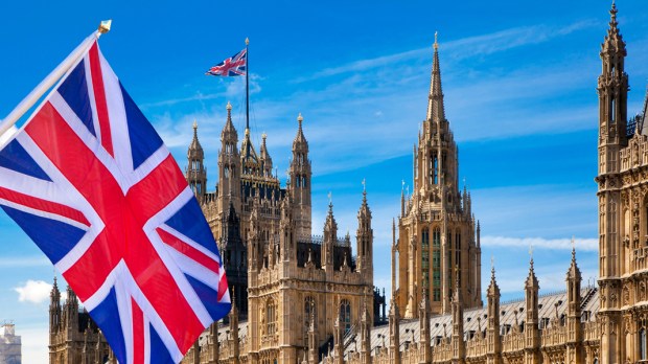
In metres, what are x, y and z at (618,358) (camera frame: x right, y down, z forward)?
(14.50, 8.68, 77.81)

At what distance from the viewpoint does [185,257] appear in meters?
30.6

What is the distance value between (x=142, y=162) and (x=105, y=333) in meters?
3.34

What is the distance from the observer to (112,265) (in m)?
30.0

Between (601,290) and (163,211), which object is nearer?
(163,211)

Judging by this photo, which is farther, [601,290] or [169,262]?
[601,290]

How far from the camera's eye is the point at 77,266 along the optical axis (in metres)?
29.5

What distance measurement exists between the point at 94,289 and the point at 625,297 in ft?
169

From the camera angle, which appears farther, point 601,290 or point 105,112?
point 601,290

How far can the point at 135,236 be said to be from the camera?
98.7 ft

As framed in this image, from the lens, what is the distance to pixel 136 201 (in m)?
30.1

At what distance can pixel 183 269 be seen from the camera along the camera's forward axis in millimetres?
30578

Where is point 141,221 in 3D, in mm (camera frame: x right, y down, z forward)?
(-3486, 749, 30172)

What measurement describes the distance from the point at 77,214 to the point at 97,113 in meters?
1.97

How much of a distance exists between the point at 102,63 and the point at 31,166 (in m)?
2.36

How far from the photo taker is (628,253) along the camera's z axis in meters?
77.2

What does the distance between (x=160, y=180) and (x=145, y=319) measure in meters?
2.69

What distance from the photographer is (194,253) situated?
3061 cm

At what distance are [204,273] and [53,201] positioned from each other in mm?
3413

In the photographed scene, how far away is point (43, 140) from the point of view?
29297 millimetres

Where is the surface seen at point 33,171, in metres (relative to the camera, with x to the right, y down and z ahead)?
(-5.35, -0.20, 29.12)
